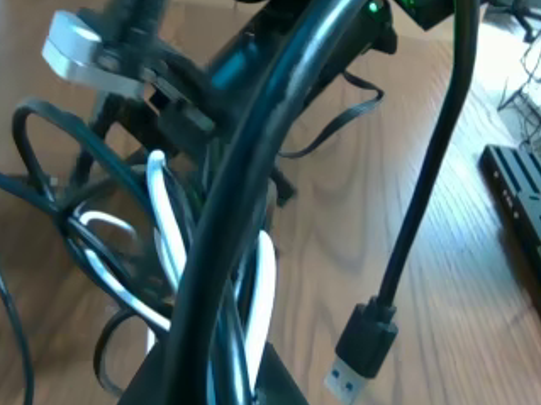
Operator: What is the distance between the camera and pixel [19, 299]?
[A] 40.3 cm
[B] 70.3 cm
Robot: [A] 40.3 cm
Operator: Which one is closer up, pixel [43, 332] or pixel [496, 346]?
[A] pixel [43, 332]
[B] pixel [496, 346]
Robot: [A] pixel [43, 332]
Operator: Can you tell how far pixel [489, 392] is from the camera?
[A] 42.4 cm
[B] 26.4 cm
[C] 16.4 cm
[D] 68.2 cm
Robot: [A] 42.4 cm
Operator: From where this photo was taken, how far away is pixel [180, 346]?
[A] 15.3 cm
[B] 7.0 cm
[C] 71.6 cm
[D] 33.1 cm
Robot: [B] 7.0 cm
Operator: Which is further into the scene, pixel [16, 329] or pixel [177, 346]?
[A] pixel [177, 346]
[B] pixel [16, 329]
Robot: [B] pixel [16, 329]
